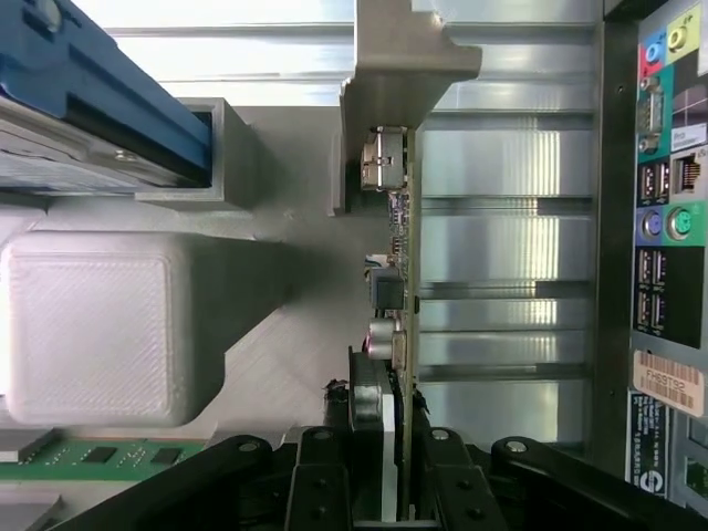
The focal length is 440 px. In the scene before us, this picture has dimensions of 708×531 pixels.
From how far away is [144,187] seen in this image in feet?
0.519

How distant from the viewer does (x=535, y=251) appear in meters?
0.205

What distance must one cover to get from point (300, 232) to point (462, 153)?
8.4 cm

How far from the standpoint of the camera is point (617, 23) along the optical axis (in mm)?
182

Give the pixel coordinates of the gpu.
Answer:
(401, 256)

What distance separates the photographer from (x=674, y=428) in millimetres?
192

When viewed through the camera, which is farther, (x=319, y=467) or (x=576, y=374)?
(x=576, y=374)

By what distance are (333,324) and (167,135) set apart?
10.9cm

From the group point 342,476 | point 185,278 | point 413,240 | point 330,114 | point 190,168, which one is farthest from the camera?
point 330,114

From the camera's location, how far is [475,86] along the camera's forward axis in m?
0.201

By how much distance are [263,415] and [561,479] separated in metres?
0.145

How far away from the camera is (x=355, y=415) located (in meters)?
0.116

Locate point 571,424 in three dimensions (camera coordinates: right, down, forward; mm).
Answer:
(106, 74, 209)

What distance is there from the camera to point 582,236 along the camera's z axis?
8.05 inches

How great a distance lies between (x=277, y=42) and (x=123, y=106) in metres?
0.121

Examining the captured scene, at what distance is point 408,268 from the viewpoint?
118 mm

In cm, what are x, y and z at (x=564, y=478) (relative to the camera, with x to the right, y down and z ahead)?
(4.4, 4.3, 8.9)

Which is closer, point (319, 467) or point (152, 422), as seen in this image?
point (152, 422)
